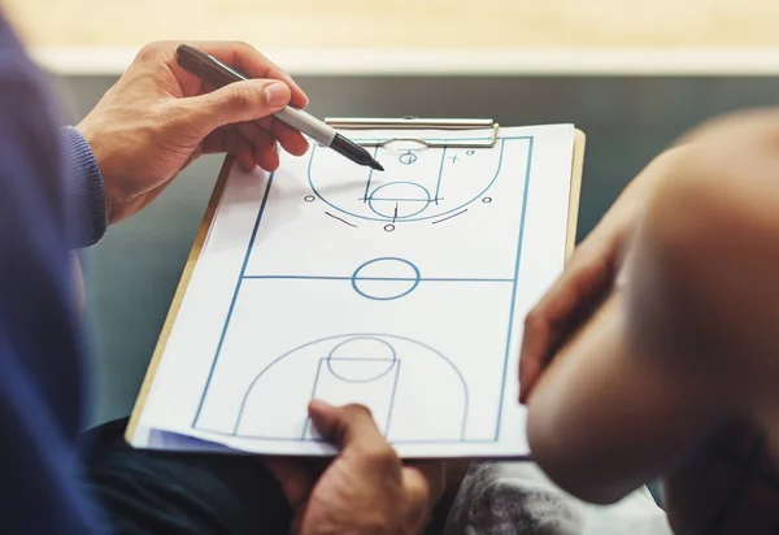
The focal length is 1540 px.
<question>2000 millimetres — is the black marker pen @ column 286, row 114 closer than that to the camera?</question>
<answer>yes</answer>
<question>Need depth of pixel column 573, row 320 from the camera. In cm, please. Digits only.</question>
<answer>76.2</answer>
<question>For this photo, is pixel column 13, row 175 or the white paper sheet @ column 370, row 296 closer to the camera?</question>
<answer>pixel column 13, row 175</answer>
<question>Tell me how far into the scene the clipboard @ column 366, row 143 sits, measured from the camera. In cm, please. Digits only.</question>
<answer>94.6</answer>
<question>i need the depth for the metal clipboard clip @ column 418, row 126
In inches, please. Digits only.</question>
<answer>37.5</answer>
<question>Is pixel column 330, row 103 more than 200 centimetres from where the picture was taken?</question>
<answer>no</answer>
